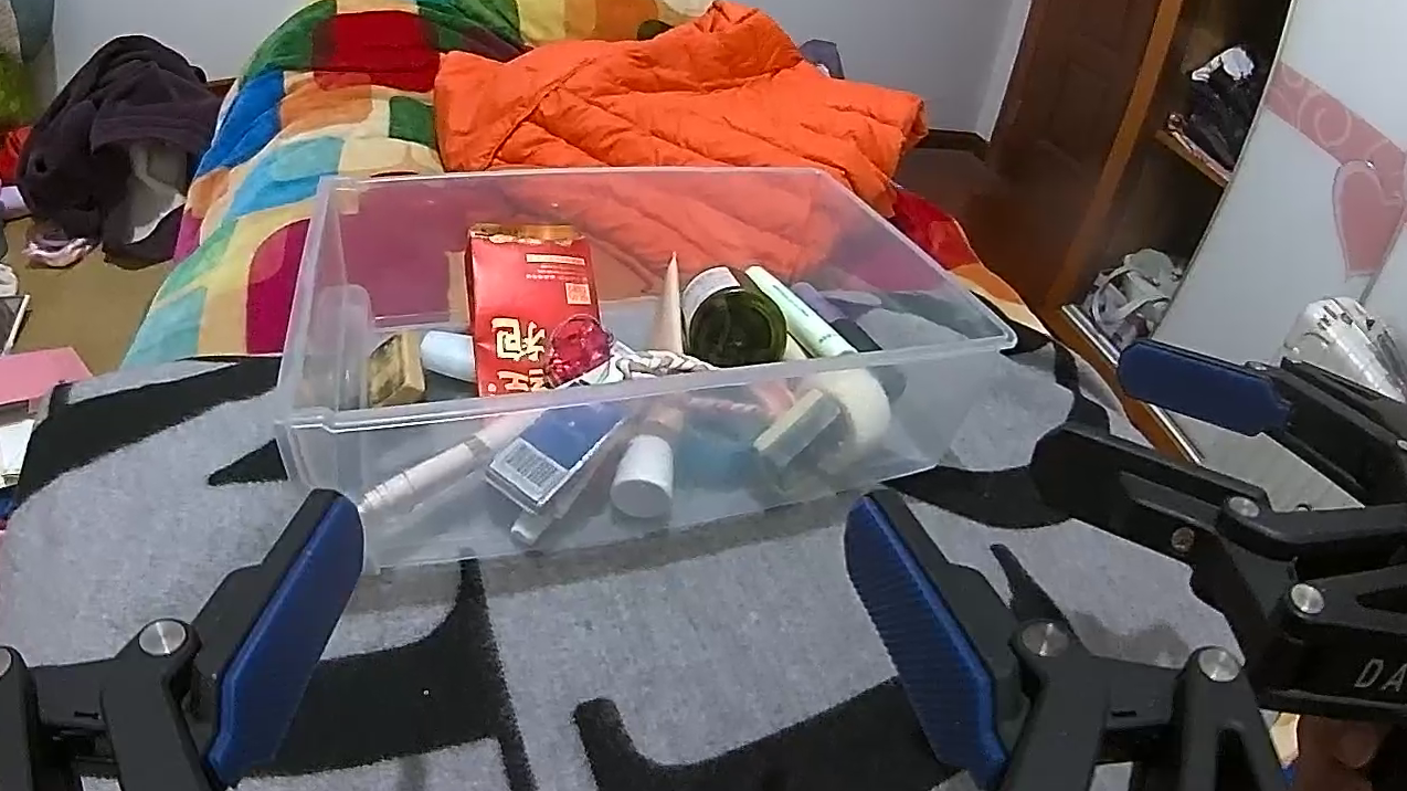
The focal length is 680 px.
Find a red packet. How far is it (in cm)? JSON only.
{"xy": [531, 309], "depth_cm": 28.4}
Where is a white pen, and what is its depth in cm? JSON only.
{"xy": [441, 475], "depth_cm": 18.2}
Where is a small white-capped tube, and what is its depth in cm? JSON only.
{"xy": [645, 475], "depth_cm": 20.8}
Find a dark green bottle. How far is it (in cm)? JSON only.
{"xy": [733, 320], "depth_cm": 27.1}
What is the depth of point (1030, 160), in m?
2.045
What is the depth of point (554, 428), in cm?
18.4
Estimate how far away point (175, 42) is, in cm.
139.7
